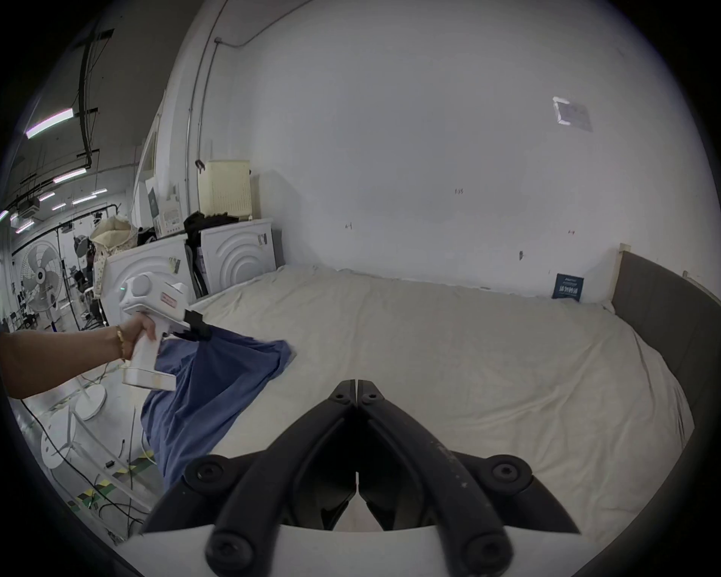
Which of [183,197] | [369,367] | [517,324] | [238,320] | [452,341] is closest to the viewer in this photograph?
[369,367]

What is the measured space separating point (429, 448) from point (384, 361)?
44.8 cm

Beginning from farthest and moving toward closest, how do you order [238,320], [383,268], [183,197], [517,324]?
[183,197], [383,268], [238,320], [517,324]

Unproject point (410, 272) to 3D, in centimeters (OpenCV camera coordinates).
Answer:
(27.5, -9.0, 116.6)

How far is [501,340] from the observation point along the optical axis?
516 millimetres

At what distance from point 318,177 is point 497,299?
1237 mm

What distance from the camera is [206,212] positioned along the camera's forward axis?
123.5cm

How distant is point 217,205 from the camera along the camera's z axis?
4.028ft

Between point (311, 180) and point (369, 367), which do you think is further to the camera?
point (311, 180)

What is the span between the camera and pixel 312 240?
4.726 ft

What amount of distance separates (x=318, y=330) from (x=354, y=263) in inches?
30.15

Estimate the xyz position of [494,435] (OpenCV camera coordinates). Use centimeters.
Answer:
(23.1, 25.3, 26.4)

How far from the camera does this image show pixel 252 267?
4.361 ft

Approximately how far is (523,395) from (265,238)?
1585mm

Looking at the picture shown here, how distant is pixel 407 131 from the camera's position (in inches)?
36.00

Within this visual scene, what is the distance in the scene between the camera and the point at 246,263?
1280mm

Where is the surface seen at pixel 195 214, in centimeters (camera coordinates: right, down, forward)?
(-113.0, -50.5, 112.8)

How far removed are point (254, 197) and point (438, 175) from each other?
1498 mm

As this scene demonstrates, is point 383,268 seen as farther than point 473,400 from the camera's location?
Yes

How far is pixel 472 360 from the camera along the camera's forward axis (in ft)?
1.50

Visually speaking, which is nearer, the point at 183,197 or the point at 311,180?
the point at 311,180

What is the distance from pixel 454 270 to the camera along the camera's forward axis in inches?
41.03

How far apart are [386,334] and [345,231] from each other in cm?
86.6
